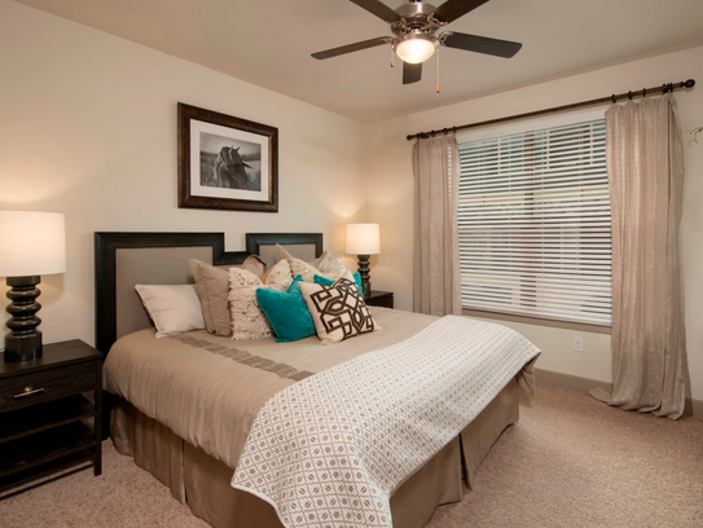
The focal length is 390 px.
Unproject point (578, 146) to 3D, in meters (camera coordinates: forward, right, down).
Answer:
(3.16, 1.90, -0.98)

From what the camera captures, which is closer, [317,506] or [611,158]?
[317,506]

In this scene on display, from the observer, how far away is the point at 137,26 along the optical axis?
2474 mm

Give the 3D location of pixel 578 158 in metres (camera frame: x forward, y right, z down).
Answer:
(3.16, 1.90, -0.88)

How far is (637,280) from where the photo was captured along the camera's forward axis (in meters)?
2.81

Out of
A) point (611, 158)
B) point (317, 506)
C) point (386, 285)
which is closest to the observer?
point (317, 506)

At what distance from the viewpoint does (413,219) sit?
4138 mm

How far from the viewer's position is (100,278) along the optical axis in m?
2.58

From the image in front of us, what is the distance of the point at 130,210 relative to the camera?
2.74 meters

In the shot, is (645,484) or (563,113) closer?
(645,484)

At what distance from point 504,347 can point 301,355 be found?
120 centimetres

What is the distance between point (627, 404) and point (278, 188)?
334 cm

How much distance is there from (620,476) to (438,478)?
1.09m

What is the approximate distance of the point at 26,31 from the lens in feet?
7.52

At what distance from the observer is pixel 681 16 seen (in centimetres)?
221

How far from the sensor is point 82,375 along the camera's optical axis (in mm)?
2199

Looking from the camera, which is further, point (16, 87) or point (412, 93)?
point (412, 93)

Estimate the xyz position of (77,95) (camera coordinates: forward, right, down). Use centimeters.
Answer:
(248, -169, -105)

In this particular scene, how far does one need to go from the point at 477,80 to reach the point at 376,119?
1413 millimetres

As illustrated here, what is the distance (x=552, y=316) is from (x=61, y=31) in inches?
161

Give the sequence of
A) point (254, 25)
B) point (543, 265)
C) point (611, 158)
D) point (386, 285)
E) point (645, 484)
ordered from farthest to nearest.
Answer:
point (386, 285), point (543, 265), point (611, 158), point (254, 25), point (645, 484)

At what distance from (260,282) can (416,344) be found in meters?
1.10

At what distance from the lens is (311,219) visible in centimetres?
397
